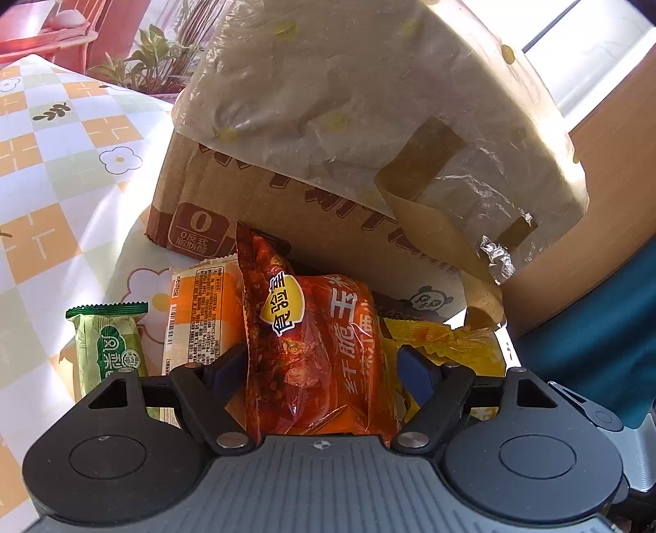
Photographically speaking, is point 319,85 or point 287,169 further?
point 287,169

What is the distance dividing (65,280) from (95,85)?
28.3 centimetres

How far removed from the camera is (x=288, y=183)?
0.530ft

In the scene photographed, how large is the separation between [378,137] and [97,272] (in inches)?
7.31

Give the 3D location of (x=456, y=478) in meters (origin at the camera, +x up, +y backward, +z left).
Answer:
(-0.038, -0.045, -0.026)

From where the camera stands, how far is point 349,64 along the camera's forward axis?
111 millimetres

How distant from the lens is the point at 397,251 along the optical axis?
20.9 cm

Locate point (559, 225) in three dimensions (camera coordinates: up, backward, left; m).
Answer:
(0.043, -0.194, -0.196)

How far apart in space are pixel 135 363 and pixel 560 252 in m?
0.72

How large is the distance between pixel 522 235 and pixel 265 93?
0.673 feet

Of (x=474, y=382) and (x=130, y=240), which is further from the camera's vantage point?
(x=130, y=240)

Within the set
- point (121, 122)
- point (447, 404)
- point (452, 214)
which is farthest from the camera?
point (121, 122)

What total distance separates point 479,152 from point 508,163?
0.02 meters

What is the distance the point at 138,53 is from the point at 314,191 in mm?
784

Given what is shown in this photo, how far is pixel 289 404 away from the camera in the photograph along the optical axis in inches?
4.76

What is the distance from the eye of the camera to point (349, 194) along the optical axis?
164mm

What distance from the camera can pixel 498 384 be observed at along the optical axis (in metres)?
0.08

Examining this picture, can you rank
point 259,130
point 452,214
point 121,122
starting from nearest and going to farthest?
point 259,130 → point 452,214 → point 121,122

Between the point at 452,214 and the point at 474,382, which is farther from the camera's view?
the point at 452,214

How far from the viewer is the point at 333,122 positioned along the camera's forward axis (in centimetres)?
13.3

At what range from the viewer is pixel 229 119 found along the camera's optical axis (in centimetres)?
12.7

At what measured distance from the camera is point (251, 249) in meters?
0.17

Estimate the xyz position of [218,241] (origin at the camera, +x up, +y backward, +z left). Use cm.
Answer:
(2.4, -19.1, 6.8)
